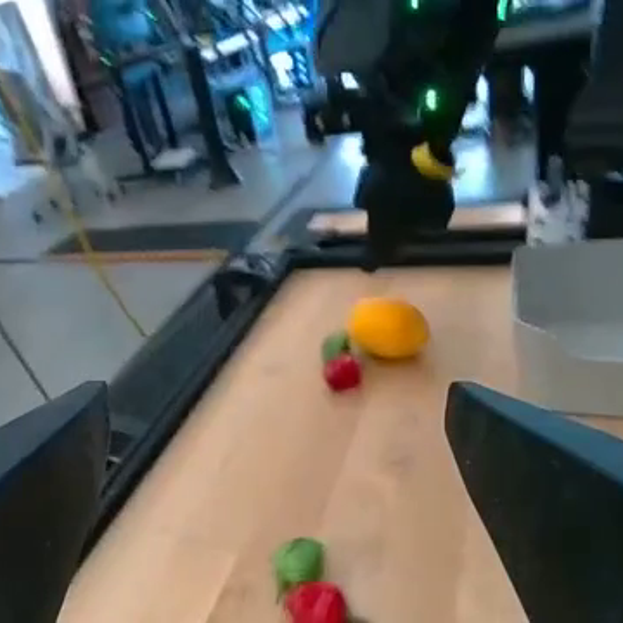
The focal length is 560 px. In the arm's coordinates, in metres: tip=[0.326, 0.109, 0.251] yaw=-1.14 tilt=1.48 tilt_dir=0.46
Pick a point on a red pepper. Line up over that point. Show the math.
Red pepper: pixel (312, 597)
Spot straight below the gripper: below the image
Error right in the image ≈ -0.020 m
Error up in the image ≈ 0.134 m
Image right, in the arm's axes = (cos(yaw), sin(yaw)) = (cos(-1.14), sin(-1.14)) = (0.418, -0.909)
Image up, in the arm's axes = (-sin(yaw), cos(yaw)) = (0.909, 0.418)
Move = error right × image right + error up × image up = -0.020 × (0.418, -0.909) + 0.134 × (0.909, 0.418) = (0.113, 0.074) m
Target = tip + move = (0.326, 0.109) + (0.113, 0.074) = (0.439, 0.183) m
Distance to move = √(0.113² + 0.074²) = 0.135 m
Lined up already (within 0.02 m)? 0.135 ≥ 0.02, so no
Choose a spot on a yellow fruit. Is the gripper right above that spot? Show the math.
Yellow fruit: pixel (390, 329)
Spot straight below the gripper: below the image
Error right in the image ≈ 0.085 m
Error up in the image ≈ 0.360 m
Image right, in the arm's axes = (cos(yaw), sin(yaw)) = (cos(-1.14), sin(-1.14)) = (0.418, -0.909)
Image up, in the arm's axes = (-sin(yaw), cos(yaw)) = (0.909, 0.418)
Move = error right × image right + error up × image up = 0.085 × (0.418, -0.909) + 0.360 × (0.909, 0.418) = (0.363, 0.073) m
Target = tip + move = (0.326, 0.109) + (0.363, 0.073) = (0.689, 0.182) m
Distance to move = √(0.363² + 0.073²) = 0.370 m
Lined up (within 0.02 m)? 0.370 ≥ 0.02, so no
